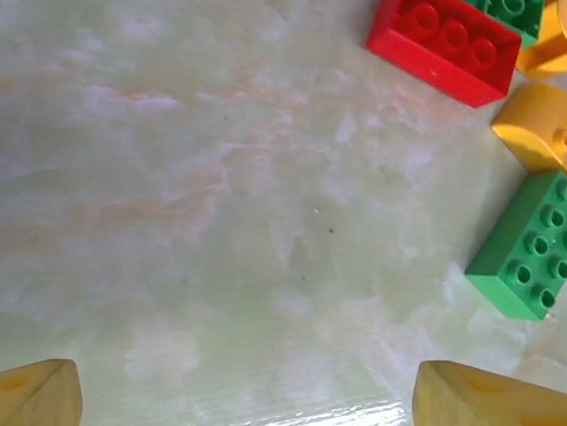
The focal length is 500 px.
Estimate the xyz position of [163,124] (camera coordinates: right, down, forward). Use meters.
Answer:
(-0.047, -0.035, 0.191)

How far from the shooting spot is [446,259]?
23.4 centimetres

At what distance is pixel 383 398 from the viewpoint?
0.706 ft

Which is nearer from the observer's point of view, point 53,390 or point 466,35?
point 53,390

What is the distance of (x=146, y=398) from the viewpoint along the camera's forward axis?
0.180m

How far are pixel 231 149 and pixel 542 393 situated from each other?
0.146m

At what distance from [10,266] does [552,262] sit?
0.730 feet

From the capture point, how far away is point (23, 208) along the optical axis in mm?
169

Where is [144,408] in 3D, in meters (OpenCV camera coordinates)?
(-0.051, 0.072, 0.179)

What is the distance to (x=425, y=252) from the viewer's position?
9.05 inches

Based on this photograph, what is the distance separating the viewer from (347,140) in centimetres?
22.0

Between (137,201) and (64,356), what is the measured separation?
0.061 m

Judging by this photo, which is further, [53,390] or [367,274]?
[367,274]

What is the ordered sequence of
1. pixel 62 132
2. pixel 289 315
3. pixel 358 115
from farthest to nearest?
pixel 358 115 > pixel 289 315 > pixel 62 132

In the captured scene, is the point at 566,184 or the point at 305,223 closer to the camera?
the point at 305,223

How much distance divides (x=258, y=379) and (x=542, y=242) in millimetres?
137

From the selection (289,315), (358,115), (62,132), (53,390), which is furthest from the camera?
(358,115)

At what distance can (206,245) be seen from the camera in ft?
0.633

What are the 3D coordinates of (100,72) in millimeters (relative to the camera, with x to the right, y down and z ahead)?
(-71, -54, 183)

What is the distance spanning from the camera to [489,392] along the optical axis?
0.079m

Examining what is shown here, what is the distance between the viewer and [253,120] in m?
0.205

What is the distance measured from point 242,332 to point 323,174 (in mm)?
74

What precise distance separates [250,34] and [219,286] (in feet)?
0.348
